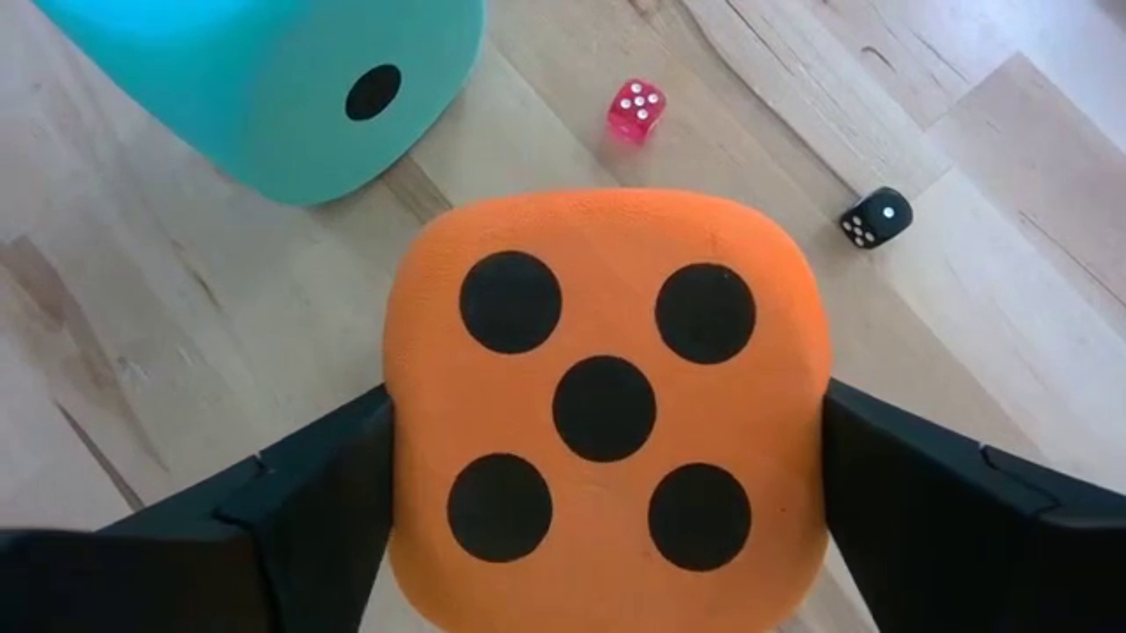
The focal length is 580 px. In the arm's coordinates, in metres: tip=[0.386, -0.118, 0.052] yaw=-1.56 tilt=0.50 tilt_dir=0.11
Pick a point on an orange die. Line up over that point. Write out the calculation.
Orange die: pixel (604, 414)
Spot straight below the gripper: (615, 411)
Gap right in the image ≈ -0.002 m
Gap up in the image ≈ 0.000 m
Image right, in the arm's axes = (cos(yaw), sin(yaw)) = (cos(-1.56), sin(-1.56)) = (0.011, -1.000)
Image up, in the arm's axes = (-sin(yaw), cos(yaw)) = (1.000, 0.011)
Move = gap right × image right + gap up × image up = -0.002 × (0.011, -1.000) + 0.000 × (1.000, 0.011) = (0.000, 0.002) m
Target = tip + move = (0.386, -0.118) + (0.000, 0.002) = (0.386, -0.116) m
Distance to move = √(0.000² + 0.002²) = 0.002 m
Lined up already (within 0.02 m)? 0.002 < 0.02, so yes
